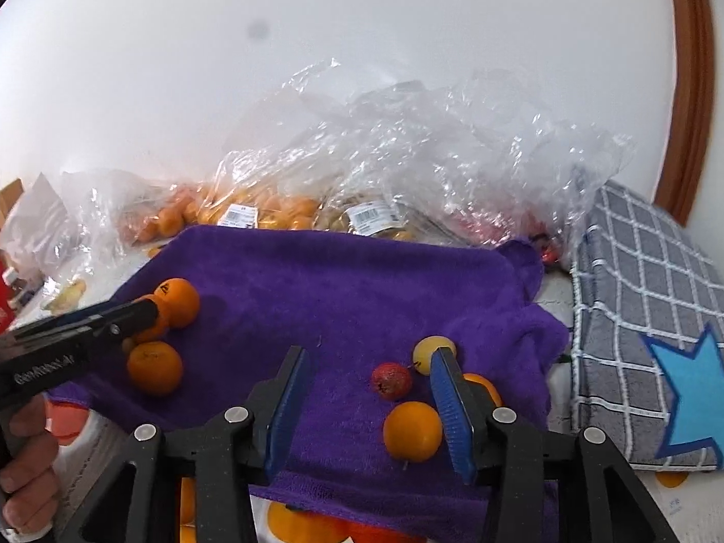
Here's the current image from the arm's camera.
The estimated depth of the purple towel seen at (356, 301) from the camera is 26 cm.
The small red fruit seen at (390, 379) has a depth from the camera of 18 cm.
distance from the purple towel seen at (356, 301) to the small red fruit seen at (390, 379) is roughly 9 cm
